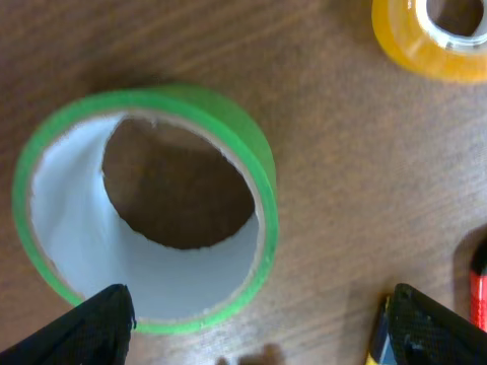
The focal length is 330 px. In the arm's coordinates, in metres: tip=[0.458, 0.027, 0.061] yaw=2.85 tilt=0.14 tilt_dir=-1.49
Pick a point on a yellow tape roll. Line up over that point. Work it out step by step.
Yellow tape roll: pixel (444, 56)
Where the gripper would land: (264, 264)
Offset right in the picture ≈ 0.064 m
Offset up in the picture ≈ 0.069 m
Picture right, in the arm's axes = (cos(yaw), sin(yaw)) = (cos(2.85), sin(2.85)) = (-0.958, 0.287)
Picture up, in the arm's axes = (-sin(yaw), cos(yaw)) = (-0.287, -0.958)
Move = offset right · picture right + offset up · picture up = 0.064 · (-0.958, 0.287) + 0.069 · (-0.287, -0.958) = (-0.081, -0.048) m
New position = tip + move = (0.458, 0.027) + (-0.081, -0.048) = (0.377, -0.021) m
Distance to move = √((-0.081)² + (-0.048)²) = 0.094 m
Already lined up (within 0.02 m)? 0.094 ≥ 0.02, so no
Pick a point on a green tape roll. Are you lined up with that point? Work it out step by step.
Green tape roll: pixel (186, 104)
Where the gripper would land: (264, 264)
Offset right in the picture ≈ -0.023 m
Offset up in the picture ≈ 0.054 m
Picture right, in the arm's axes = (cos(yaw), sin(yaw)) = (cos(2.85), sin(2.85)) = (-0.958, 0.287)
Picture up, in the arm's axes = (-sin(yaw), cos(yaw)) = (-0.287, -0.958)
Move = offset right · picture right + offset up · picture up = -0.023 · (-0.958, 0.287) + 0.054 · (-0.287, -0.958) = (0.007, -0.058) m
New position = tip + move = (0.458, 0.027) + (0.007, -0.058) = (0.465, -0.031) m
Distance to move = √(0.007² + (-0.058)²) = 0.058 m
Lined up (within 0.02 m)? 0.058 ≥ 0.02, so no
